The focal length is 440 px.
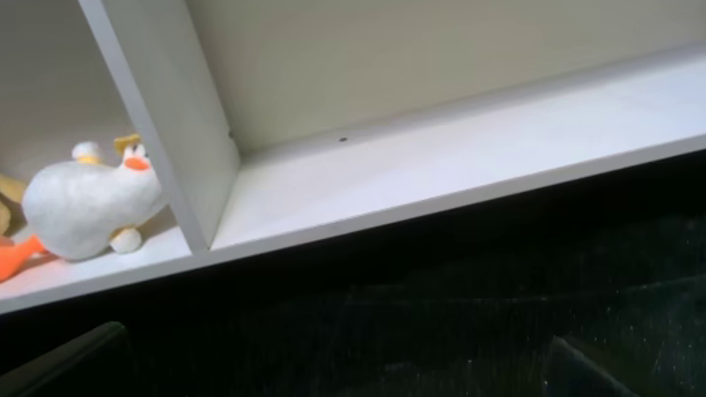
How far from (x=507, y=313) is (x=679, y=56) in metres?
0.361

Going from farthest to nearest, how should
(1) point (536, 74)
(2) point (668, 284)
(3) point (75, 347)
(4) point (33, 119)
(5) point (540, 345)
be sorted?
1. (1) point (536, 74)
2. (4) point (33, 119)
3. (2) point (668, 284)
4. (5) point (540, 345)
5. (3) point (75, 347)

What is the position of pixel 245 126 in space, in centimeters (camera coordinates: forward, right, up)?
(47.7, -11.6, 7.8)

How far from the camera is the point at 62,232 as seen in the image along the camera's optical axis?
12.69 inches

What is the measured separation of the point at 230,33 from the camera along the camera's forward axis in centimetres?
43.0

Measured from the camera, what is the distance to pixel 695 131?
0.317m

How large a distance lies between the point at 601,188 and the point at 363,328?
0.282 meters

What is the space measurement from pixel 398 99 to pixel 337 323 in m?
0.255

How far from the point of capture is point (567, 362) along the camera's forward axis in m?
0.091

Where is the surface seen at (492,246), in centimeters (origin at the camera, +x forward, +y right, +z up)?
(39.9, 12.5, -4.3)

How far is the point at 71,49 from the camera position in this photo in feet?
1.306

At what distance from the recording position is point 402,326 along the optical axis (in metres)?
0.336

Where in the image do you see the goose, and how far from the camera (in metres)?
[91, 203], 0.317 metres

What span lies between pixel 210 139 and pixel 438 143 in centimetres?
20.2

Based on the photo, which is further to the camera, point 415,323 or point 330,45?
point 330,45

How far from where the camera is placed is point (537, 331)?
0.306 m

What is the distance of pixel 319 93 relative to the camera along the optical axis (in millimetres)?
471

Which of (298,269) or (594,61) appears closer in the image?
(298,269)
